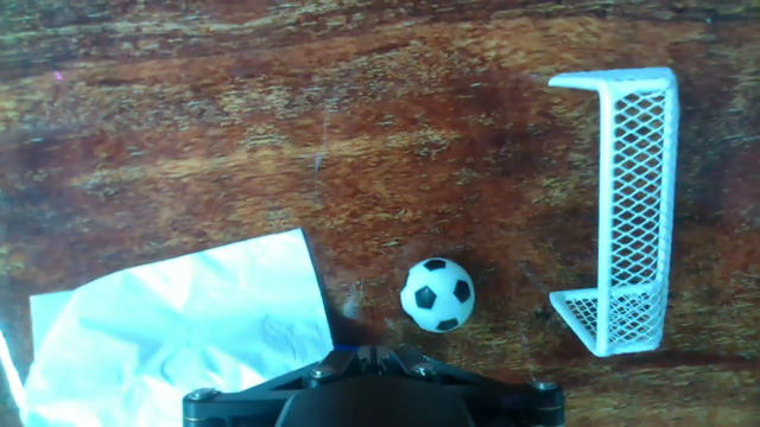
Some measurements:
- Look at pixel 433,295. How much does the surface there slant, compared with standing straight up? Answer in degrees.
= 60
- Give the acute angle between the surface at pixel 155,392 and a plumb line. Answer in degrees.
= 63
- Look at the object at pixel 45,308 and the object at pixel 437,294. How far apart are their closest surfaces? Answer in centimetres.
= 16.5
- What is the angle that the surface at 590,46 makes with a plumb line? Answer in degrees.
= 90
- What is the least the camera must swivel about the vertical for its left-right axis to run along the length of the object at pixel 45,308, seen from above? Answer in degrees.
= 56
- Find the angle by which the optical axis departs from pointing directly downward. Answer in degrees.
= 15
